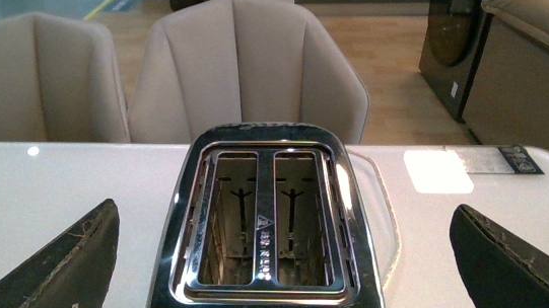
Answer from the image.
The straight-line distance between the gripper tips and the toaster located at [266, 233] is 8.2 in.
